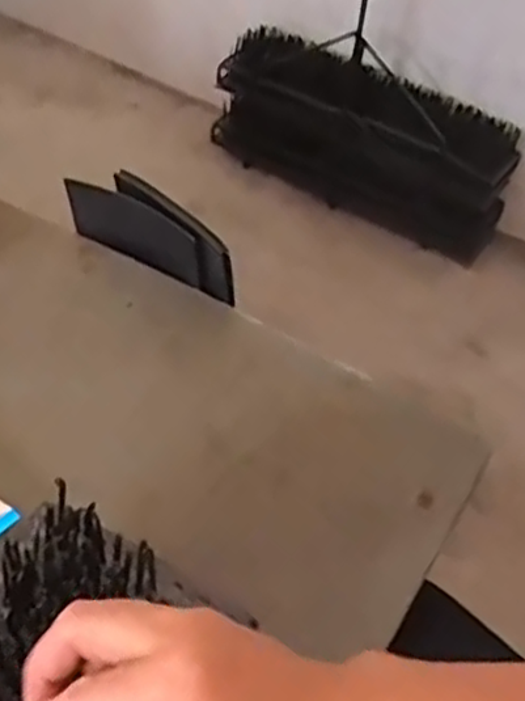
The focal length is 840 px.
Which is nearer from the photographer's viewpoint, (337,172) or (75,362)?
(75,362)

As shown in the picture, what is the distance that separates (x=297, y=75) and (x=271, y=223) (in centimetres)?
29.9

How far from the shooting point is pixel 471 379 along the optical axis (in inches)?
57.22

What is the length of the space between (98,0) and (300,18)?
0.669 meters

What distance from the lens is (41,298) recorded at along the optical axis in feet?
2.369

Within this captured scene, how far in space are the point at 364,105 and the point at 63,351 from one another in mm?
1096

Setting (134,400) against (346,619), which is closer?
(346,619)

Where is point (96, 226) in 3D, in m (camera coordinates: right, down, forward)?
(-0.152, -0.113, 0.758)

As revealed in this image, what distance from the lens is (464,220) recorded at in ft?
5.301

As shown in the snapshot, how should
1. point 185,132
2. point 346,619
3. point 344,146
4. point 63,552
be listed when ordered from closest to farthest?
point 63,552 → point 346,619 → point 344,146 → point 185,132

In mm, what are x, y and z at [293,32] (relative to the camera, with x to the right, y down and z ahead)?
(67, -678, 1780)

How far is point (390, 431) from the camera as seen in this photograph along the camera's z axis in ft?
2.157

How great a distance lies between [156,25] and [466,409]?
4.169 feet

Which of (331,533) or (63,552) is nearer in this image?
(63,552)

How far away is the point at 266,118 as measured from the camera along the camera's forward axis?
169.6cm

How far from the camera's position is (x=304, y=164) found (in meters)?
1.719

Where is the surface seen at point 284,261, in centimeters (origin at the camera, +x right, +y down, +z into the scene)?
(4.1, -16.8, 158.3)

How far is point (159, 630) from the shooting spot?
323 mm

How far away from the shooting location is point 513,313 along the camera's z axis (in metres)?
1.628

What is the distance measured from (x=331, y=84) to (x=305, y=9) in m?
0.241

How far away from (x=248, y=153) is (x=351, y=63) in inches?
12.61

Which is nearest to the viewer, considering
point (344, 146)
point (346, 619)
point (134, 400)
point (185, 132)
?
point (346, 619)

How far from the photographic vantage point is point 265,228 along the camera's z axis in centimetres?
160.0
